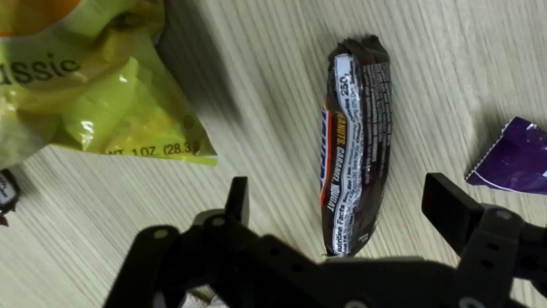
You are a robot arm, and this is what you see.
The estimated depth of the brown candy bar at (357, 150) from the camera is 0.162 meters.
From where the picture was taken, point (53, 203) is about 0.233 meters away.
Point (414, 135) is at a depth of 0.190 meters.
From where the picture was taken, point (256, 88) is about 0.188 meters away.
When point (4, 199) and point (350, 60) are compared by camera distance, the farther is point (4, 199).
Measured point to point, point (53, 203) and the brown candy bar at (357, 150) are 0.213 meters apart.
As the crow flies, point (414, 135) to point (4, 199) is 0.259 meters.
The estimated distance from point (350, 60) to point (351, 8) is 0.033 meters.
